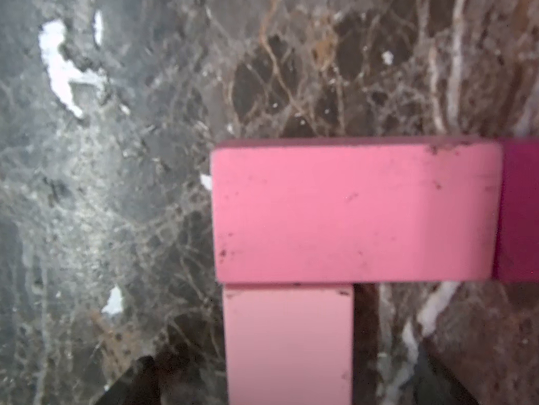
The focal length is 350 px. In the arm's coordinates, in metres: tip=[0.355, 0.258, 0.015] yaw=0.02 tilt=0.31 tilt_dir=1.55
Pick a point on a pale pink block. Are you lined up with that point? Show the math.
Pale pink block: at (290, 396)
Where the gripper would land: (284, 372)
Gap right in the picture ~ 0.001 m
Gap up in the picture ~ 0.003 m
Picture right, in the arm's axes = (cos(yaw), sin(yaw)) = (cos(0.02), sin(0.02)) = (1.000, 0.020)
Picture up, in the arm's axes = (-sin(yaw), cos(yaw)) = (-0.020, 1.000)
Move = gap right * picture right + gap up * picture up = 0.001 * (1.000, 0.020) + 0.003 * (-0.020, 1.000) = (0.001, 0.003) m
Target = tip + move = (0.355, 0.258) + (0.001, 0.003) = (0.356, 0.261) m
Length of the move = sqrt(0.001**2 + 0.003**2) = 0.003 m
Lined up (within 0.02 m)? 0.003 < 0.02, so yes
